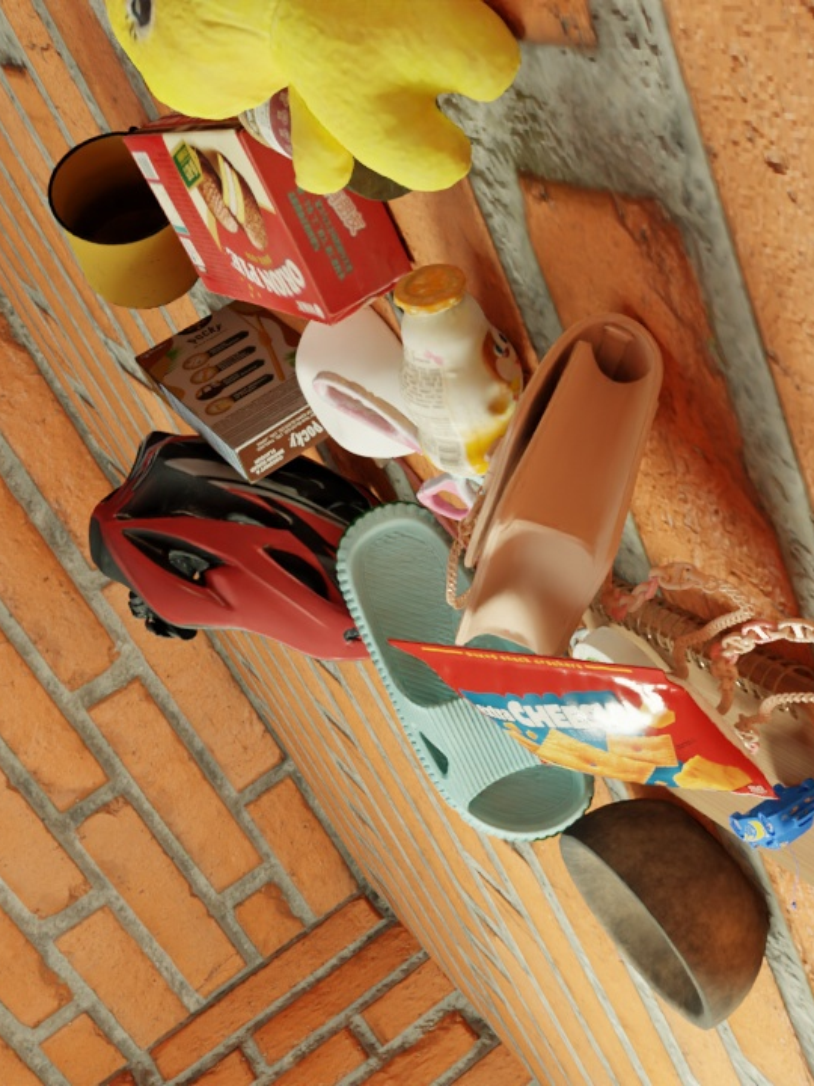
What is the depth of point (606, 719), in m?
0.590
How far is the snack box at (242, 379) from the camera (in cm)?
102.7
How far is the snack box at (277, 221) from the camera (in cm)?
81.5
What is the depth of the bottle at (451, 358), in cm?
69.8
